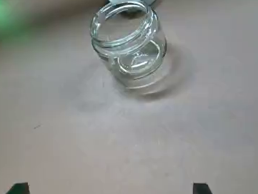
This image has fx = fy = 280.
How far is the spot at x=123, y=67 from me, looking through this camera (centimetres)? About 32.9 centimetres.
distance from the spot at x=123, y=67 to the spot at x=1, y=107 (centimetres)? About 20.8 centimetres.
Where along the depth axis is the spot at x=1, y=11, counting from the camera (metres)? About 0.591 metres.
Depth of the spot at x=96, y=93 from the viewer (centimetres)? About 36.0 centimetres.
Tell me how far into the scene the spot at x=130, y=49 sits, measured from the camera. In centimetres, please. About 31.1 centimetres.
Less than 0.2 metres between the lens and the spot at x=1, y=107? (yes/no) No.
